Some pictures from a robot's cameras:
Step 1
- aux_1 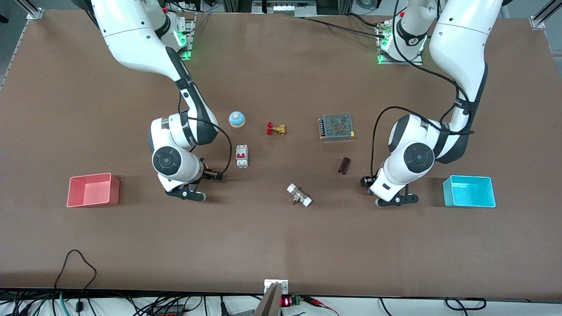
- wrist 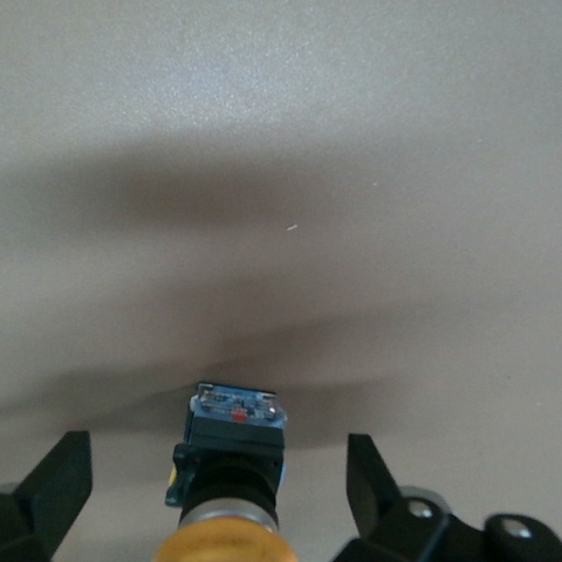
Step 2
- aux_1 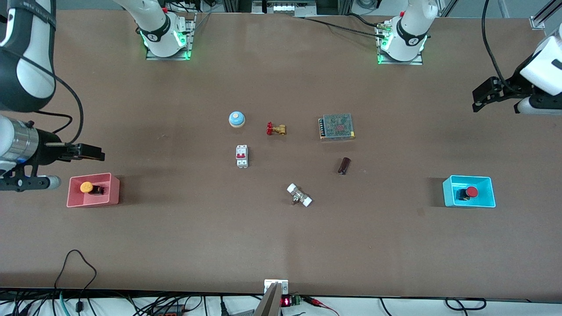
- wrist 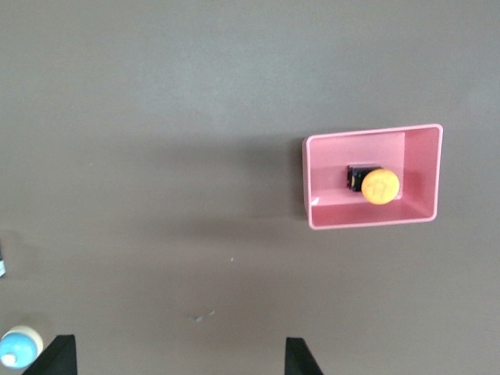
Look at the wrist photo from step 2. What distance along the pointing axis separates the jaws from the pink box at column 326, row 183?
31.8 centimeters
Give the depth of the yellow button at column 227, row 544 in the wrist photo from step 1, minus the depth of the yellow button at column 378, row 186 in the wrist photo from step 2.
-28.1 centimeters
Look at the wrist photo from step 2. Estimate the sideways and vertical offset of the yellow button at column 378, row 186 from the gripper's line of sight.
right 20.1 centimeters, up 6.6 centimeters
